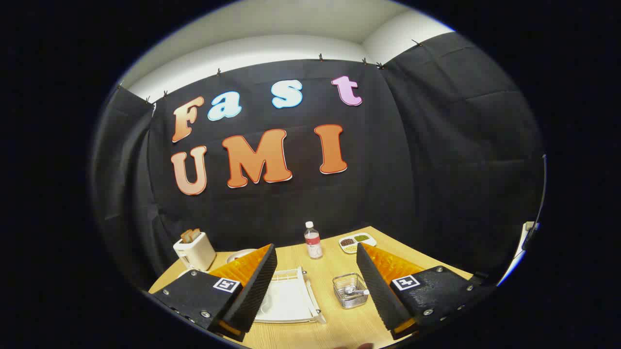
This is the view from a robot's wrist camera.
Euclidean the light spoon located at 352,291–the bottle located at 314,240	28 cm
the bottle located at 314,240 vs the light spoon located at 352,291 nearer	the light spoon
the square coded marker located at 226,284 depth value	6 cm
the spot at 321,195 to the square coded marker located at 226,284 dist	76 cm
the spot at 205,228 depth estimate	72 cm
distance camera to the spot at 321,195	82 cm
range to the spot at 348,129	82 cm
